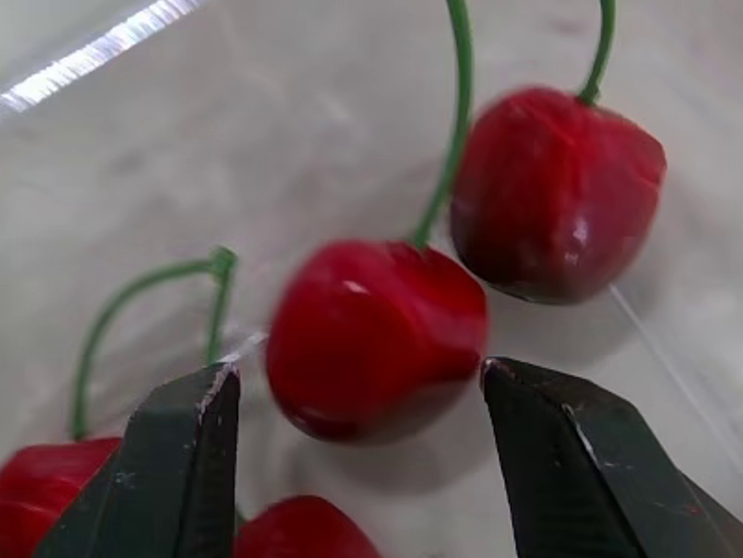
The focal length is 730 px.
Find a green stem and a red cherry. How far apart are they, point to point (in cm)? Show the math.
Green stem: at (220, 265), depth ≈ 12.1 cm
Red cherry: at (559, 181), depth ≈ 9.7 cm
Gap in the image plane ≈ 4.9 cm
Depth gap = 12.1 - 9.7 = 2.4 cm
Total distance = √(gap in the image plane² + depth gap²) = √(4.9² + 2.4²) = 5.5 cm
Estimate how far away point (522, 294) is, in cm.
10.8
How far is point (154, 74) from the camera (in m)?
0.128
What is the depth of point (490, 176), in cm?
10.2
